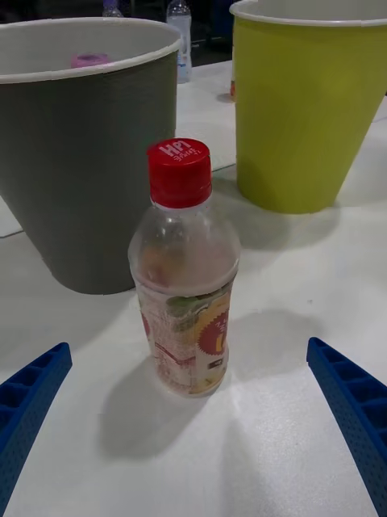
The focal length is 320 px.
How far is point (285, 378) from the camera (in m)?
0.28
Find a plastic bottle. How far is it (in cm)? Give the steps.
Location: (185, 270)
Opposite edges: (129, 260), (236, 273)
Apparent span = sqrt((236 - 129)^2 + (273 - 260)^2) = 108 px
Real span ≈ 6.2 cm
Depth = focal length * real span / apparent span = 320 * 6.2 / 108 = 18.4 cm
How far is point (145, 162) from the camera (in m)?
0.26
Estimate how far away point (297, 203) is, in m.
0.44
